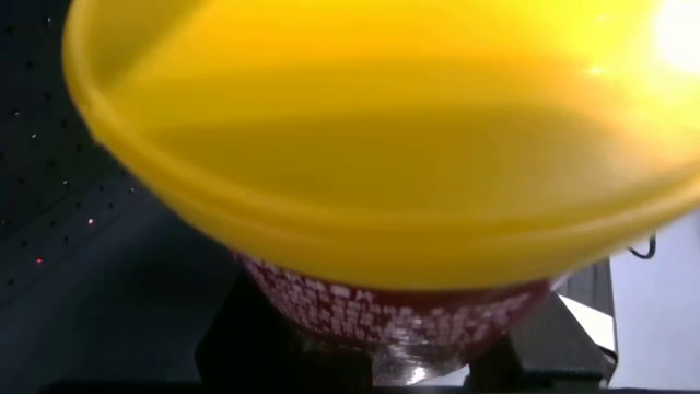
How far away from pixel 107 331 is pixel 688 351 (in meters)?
0.69

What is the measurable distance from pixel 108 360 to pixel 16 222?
0.13 metres

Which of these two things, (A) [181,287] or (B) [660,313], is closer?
(A) [181,287]

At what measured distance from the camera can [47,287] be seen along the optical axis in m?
0.31

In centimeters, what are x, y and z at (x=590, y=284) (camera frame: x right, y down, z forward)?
(34.5, 11.8, 50.6)

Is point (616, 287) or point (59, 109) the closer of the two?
point (59, 109)

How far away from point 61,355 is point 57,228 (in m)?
0.11

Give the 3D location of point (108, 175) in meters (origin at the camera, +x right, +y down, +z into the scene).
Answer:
(-0.234, -0.025, 0.343)

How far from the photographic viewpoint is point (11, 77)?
24.5 centimetres

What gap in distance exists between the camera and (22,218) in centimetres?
28.5

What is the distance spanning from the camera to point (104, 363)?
27.7 centimetres

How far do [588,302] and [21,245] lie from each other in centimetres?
63.7

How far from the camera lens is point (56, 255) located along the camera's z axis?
0.32 metres

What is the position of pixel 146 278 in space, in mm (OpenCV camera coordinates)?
(-193, 73, 334)

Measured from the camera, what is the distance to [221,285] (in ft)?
1.15

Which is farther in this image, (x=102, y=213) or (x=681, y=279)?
(x=681, y=279)

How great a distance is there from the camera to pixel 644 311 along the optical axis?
1.634ft

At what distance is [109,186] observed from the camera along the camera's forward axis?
0.35 m

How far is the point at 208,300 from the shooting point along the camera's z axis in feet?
1.11

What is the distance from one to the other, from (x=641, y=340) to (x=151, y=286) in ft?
1.95

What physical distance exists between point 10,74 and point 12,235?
0.13 meters
